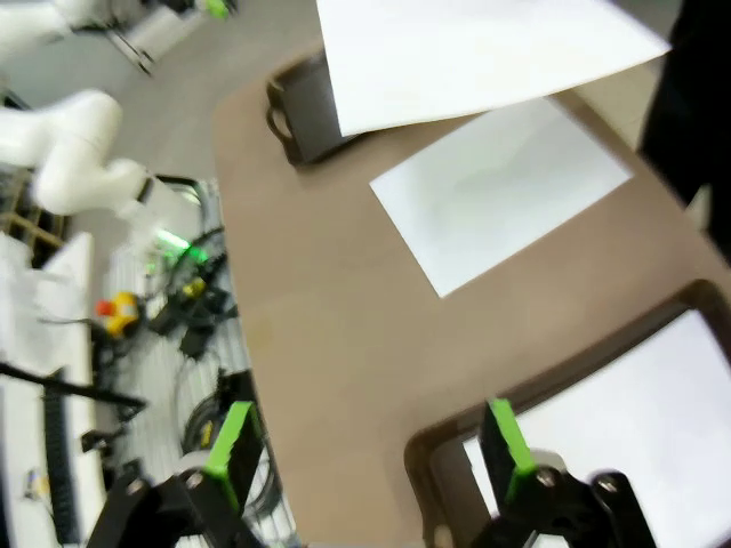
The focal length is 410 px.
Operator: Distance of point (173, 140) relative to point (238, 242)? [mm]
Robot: 2479
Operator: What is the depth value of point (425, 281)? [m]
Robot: 0.493
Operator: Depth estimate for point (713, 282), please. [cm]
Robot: 33.2
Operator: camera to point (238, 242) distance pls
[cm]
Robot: 63.5
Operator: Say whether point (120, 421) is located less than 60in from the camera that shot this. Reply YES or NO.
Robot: YES.
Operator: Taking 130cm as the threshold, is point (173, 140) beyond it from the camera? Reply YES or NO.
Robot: YES.
